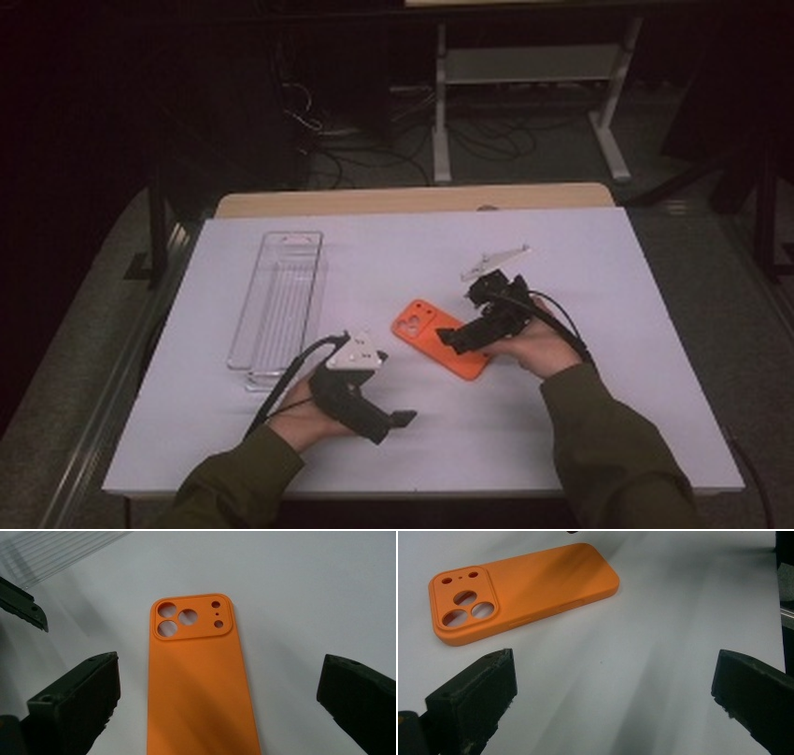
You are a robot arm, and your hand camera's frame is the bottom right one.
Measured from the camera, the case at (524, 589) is 17.0 cm away.
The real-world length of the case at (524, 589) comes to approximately 15.2 cm.
